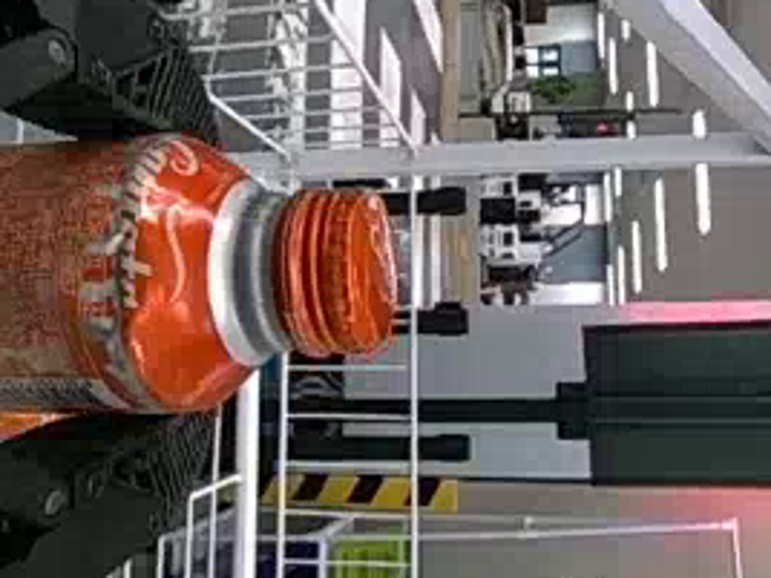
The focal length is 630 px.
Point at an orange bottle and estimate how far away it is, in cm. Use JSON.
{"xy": [182, 271], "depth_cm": 12.3}
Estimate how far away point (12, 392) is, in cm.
14.1
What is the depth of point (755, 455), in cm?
118.8
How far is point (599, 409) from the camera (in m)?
1.208
